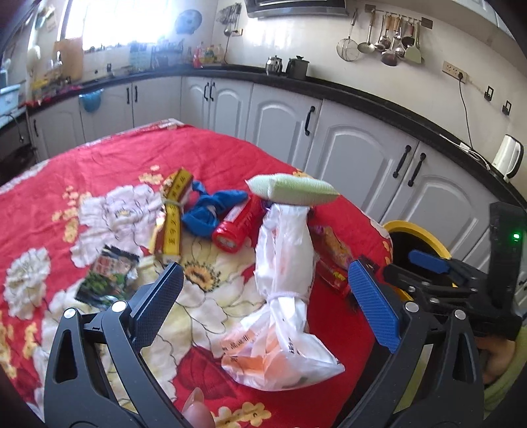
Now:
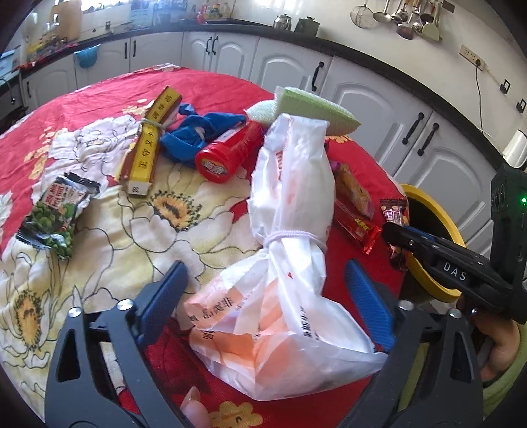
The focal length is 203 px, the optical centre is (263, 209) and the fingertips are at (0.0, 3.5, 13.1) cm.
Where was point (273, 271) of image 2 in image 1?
[272, 318]
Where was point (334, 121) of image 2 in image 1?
[315, 201]
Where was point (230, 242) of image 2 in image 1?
[244, 298]
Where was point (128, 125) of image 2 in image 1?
[148, 197]
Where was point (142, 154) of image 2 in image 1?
[170, 232]
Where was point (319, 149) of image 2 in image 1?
[300, 235]
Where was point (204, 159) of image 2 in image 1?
[219, 236]
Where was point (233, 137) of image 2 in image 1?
[239, 216]
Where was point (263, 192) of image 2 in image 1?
[264, 264]
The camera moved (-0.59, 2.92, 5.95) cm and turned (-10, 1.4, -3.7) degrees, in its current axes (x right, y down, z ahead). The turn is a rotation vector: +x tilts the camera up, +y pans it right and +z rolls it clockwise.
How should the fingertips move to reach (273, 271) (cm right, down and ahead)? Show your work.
Same point in image 1: (272, 318)
Lens distortion: large, but it has little effect on this depth
Without the rotation = (272, 318) rotated by (10, -1.4, 3.7) degrees = (261, 276)
Parallax in x = 261 - 273 = -12 px
Pixels from centre = 261 - 263 = -2 px
Depth = (focal length × move right - pixels from centre × move ahead) / parallax = (203 × (-0.59) - (-2) × 5.95) / (-12) = (-119.77 - (-11.9)) / (-12) = -107.87 / (-12) = 9.0 cm
Right of the camera = (x - centre x) × depth / focal length = (273 - 263) × 9.0 / 203 = 0.4 cm
Down from the camera = (y - centre y) × depth / focal length = (271 - 209) × 9.0 / 203 = 2.7 cm
From the fingertips = (right, down, depth) - fingertips = (0.4, 2.7, 9.0) - (0.0, 3.5, 13.1) = (0.4, -0.8, -4.1) cm
Between the fingers? maybe
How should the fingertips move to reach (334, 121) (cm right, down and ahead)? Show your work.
Same point in image 1: (315, 201)
Lens distortion: too large to triangulate
Estimated depth ≈ 15.4 cm
Right of the camera ≈ 6.0 cm
Down from the camera ≈ -7.5 cm
From the fingertips = (right, down, depth) - fingertips = (6.0, -7.5, 15.4) - (0.0, 3.5, 13.1) = (6.0, -11.0, 2.3) cm
Between the fingers? no
